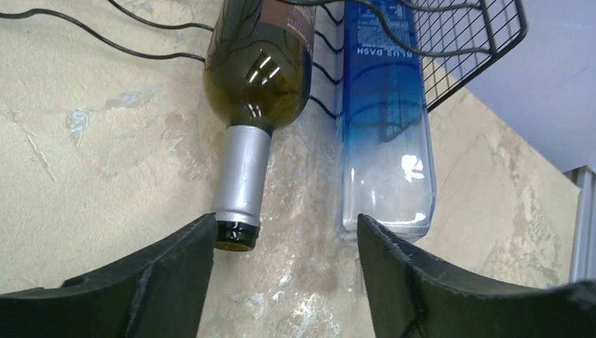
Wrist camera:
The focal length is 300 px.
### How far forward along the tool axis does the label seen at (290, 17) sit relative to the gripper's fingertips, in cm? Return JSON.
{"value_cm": 12.8}

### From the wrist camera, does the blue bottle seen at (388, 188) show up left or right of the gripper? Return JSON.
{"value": "right"}

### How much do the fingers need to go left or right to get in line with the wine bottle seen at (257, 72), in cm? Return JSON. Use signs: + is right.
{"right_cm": -1.9}

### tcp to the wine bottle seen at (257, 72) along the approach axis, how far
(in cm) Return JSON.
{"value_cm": 8.3}

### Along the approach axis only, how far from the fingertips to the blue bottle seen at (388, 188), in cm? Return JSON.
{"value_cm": 3.7}

